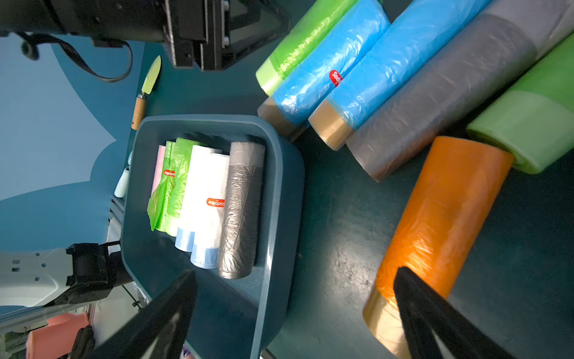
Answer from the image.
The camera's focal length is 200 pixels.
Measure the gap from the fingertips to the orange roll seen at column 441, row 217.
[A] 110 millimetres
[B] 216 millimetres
[A]
